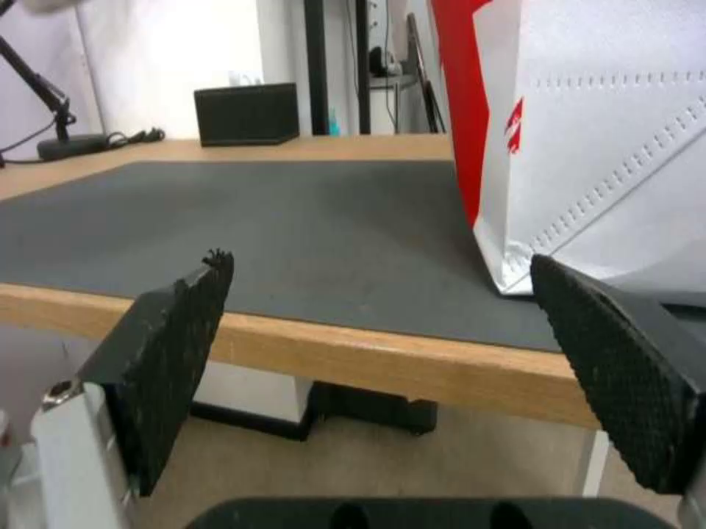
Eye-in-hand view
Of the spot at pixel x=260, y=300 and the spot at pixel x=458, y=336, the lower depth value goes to the spot at pixel x=458, y=336.
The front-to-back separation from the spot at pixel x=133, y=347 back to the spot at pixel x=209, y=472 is 1047 mm.
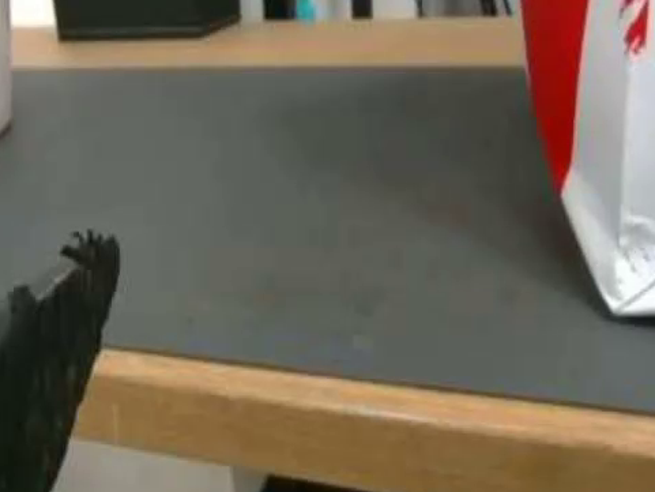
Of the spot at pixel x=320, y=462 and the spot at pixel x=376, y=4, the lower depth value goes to the spot at pixel x=320, y=462.
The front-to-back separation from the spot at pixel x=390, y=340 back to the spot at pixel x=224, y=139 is 209 mm.
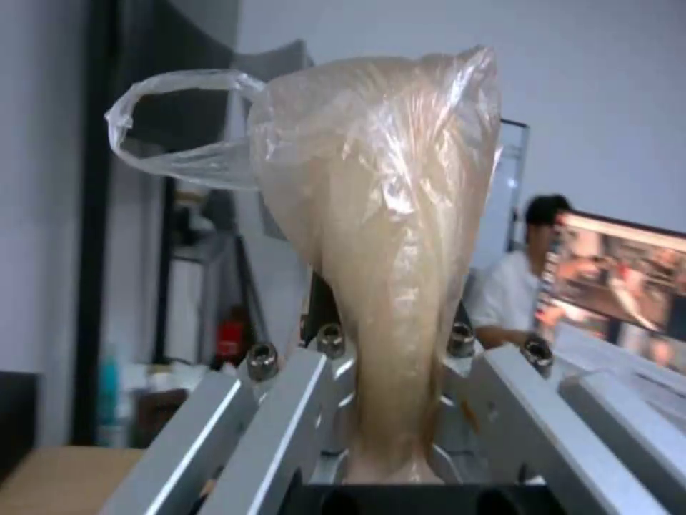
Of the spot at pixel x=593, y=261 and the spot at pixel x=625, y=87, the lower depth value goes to the spot at pixel x=593, y=261.
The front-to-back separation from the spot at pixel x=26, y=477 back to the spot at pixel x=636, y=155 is 2498 mm.
